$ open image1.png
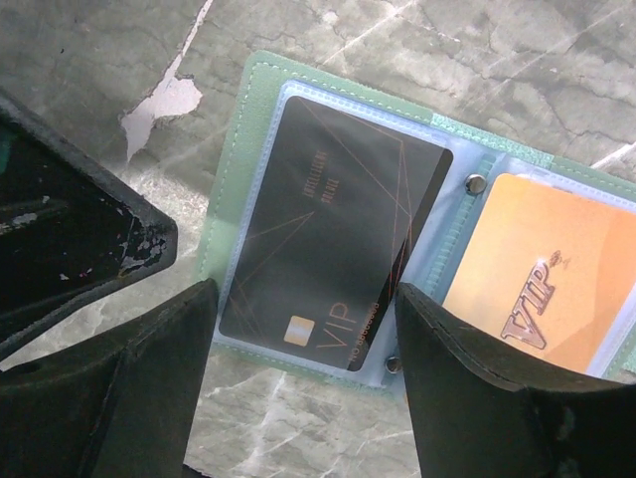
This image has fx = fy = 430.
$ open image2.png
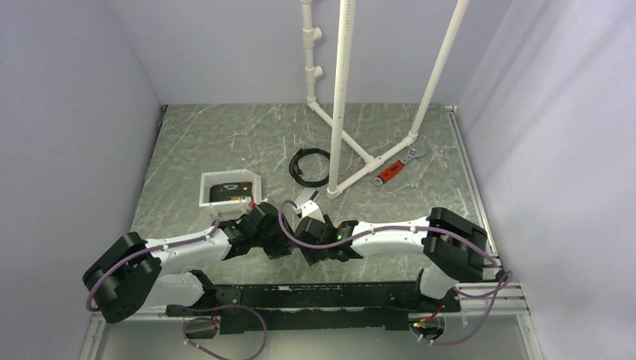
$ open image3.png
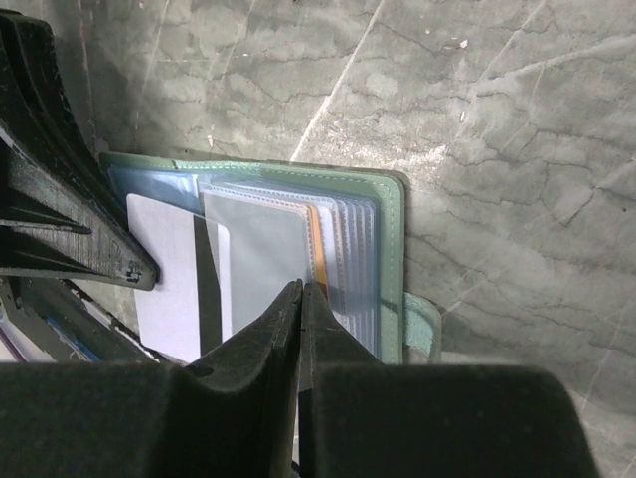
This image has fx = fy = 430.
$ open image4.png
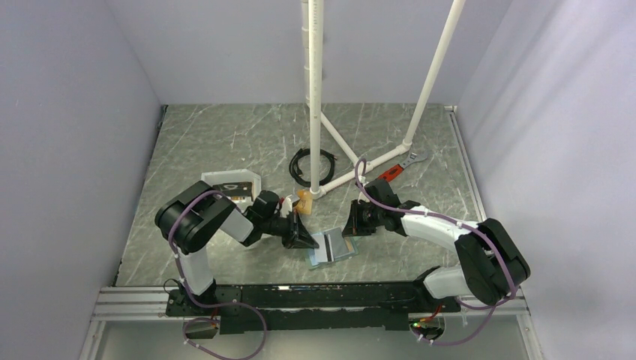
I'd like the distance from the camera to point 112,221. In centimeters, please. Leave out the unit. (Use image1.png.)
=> 9.5
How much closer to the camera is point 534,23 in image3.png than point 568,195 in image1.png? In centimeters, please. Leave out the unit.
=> 4.3
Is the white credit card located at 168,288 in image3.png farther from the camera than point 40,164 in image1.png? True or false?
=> True
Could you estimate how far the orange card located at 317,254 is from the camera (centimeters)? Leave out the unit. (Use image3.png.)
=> 14.7
